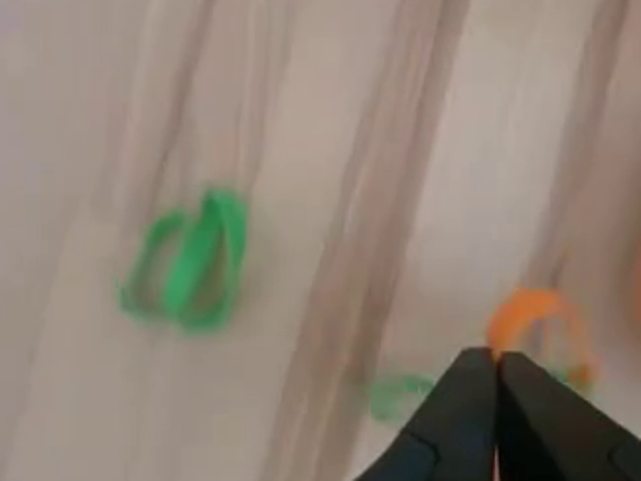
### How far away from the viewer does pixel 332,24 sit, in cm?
18.8 cm

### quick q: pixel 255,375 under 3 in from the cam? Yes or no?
no

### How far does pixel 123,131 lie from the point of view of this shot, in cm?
19.1 cm

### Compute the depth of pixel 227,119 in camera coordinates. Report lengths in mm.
189 mm

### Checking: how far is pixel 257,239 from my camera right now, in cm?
18.8 cm

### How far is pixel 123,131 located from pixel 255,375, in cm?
7.8 cm

